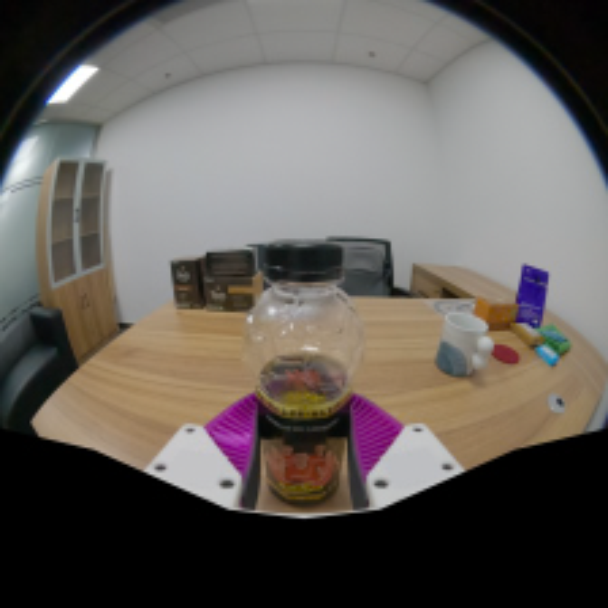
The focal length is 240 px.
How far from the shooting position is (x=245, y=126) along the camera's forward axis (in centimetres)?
146.8

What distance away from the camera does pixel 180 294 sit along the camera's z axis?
2.102ft

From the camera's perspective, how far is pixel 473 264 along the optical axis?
136.4 centimetres

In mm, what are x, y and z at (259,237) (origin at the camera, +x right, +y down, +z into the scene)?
(-358, -504, 1764)

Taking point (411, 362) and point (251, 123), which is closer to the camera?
point (411, 362)

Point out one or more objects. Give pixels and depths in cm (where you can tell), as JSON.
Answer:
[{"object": "dark lid", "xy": [302, 261], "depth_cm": 9.5}, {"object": "white mug", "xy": [460, 340], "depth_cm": 32.8}, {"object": "clear glass jar", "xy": [305, 381]}, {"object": "wooden table", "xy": [164, 367], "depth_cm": 37.0}]

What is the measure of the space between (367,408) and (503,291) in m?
1.259

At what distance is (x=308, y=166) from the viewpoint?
5.224 feet

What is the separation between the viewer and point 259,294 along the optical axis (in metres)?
0.653

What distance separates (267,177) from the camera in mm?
1619

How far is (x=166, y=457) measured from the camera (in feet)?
0.211

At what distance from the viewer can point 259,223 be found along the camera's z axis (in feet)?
5.680

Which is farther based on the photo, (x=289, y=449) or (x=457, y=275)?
(x=457, y=275)

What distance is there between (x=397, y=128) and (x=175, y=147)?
191.2cm

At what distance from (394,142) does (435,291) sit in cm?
129.0

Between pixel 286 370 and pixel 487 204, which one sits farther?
pixel 487 204

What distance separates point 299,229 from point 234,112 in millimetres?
1209

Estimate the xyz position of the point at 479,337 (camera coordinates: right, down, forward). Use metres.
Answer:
(0.287, 0.058, 0.311)
